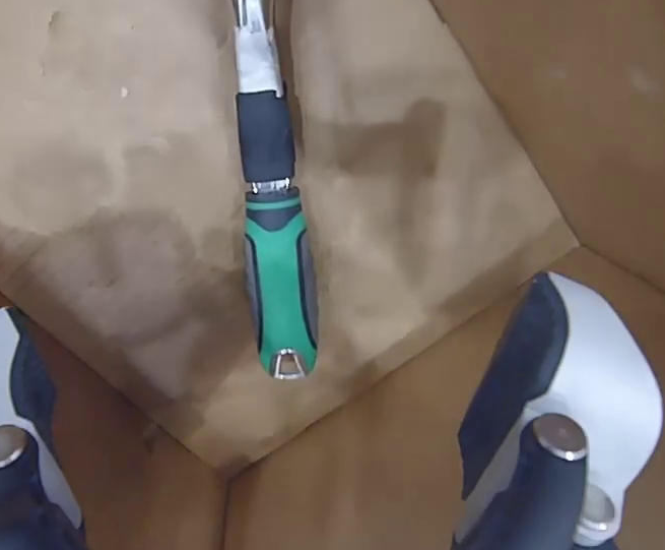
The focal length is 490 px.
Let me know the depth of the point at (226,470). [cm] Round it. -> 27 cm
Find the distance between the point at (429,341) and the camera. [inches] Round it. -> 10 in
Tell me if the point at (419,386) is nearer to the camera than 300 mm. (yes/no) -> yes
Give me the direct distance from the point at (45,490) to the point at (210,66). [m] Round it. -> 0.16 m
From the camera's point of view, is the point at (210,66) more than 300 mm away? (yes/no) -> no
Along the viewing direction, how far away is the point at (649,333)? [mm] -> 173 mm
